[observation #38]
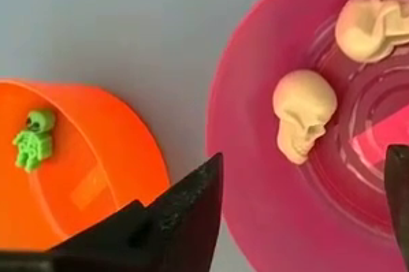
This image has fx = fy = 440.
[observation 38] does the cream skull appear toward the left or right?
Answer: Right
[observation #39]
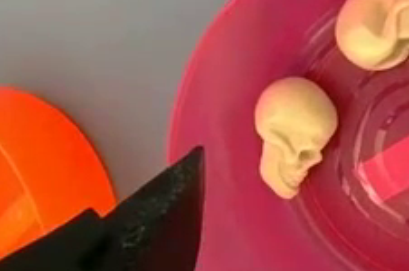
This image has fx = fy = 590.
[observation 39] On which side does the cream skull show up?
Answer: Right
